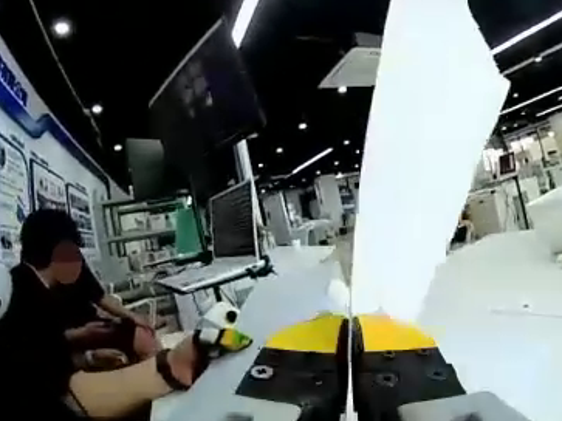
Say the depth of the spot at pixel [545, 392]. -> I'd say 20.9 cm.
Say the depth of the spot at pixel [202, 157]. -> I'd say 108.8 cm.
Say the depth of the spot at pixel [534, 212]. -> I'd say 58.3 cm.
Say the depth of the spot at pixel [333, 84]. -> I'd say 364.9 cm.
